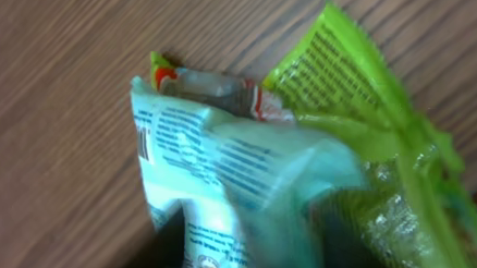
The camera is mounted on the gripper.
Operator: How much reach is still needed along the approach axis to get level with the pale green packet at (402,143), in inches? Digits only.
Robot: 2.6
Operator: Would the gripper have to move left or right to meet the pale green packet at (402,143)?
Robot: right
